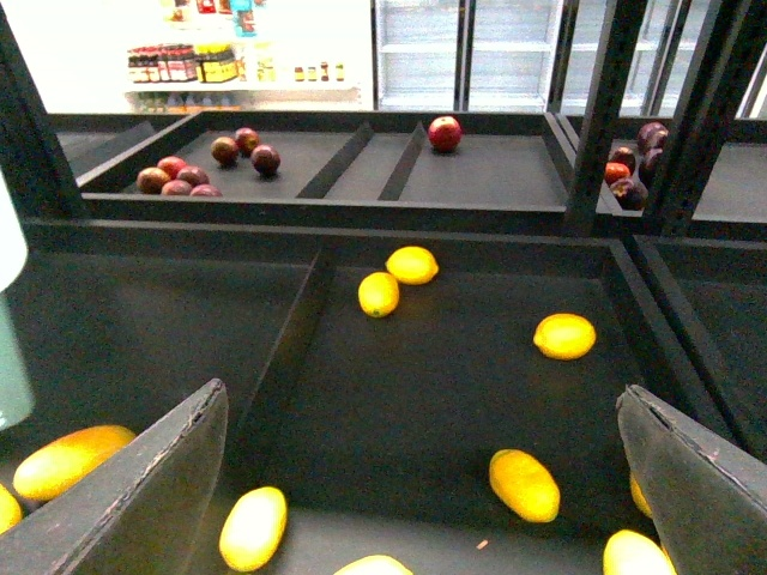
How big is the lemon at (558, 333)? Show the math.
Physical size ~ 8.0 cm
Edge pixels: (537, 327), (592, 345)
Apparent size = sqrt((592 - 537)**2 + (345 - 327)**2) = 58 px
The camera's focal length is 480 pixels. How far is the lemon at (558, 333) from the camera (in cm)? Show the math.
Depth = focal length * physical size / apparent size = 480 * 8.0 / 58 = 66.2 cm
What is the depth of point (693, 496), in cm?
8.0
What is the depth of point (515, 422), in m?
0.610
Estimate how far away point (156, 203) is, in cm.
104.9
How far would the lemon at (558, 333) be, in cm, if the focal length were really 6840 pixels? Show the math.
Depth = focal length * physical size / apparent size = 6840 * 8.0 / 58 = 943.4 cm
